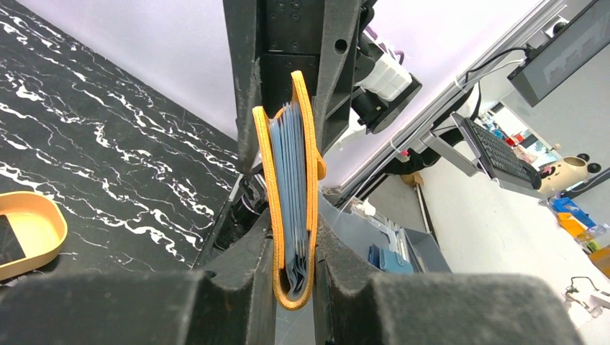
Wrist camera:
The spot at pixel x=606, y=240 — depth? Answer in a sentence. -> In this image, the depth of the spot at pixel x=606, y=240 is roughly 6.3 feet.
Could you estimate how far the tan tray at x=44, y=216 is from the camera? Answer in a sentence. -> The camera's distance to the tan tray at x=44, y=216 comes out to 1.4 feet.
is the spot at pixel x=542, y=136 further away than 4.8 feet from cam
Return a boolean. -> True
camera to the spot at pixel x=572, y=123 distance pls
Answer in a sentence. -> In this image, the depth of the spot at pixel x=572, y=123 is roughly 8.8 feet.
